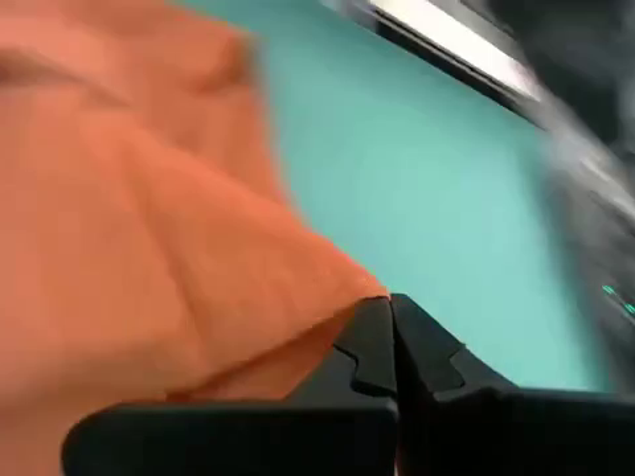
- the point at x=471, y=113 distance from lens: 470 millimeters
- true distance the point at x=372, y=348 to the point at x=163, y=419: 45 millimeters
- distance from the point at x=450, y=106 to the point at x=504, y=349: 253 millimeters
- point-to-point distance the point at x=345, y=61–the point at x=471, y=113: 178 millimeters
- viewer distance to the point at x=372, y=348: 74 millimeters
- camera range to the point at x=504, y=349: 346 millimeters
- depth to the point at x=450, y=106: 448 millimeters
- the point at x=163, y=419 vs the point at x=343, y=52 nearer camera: the point at x=163, y=419
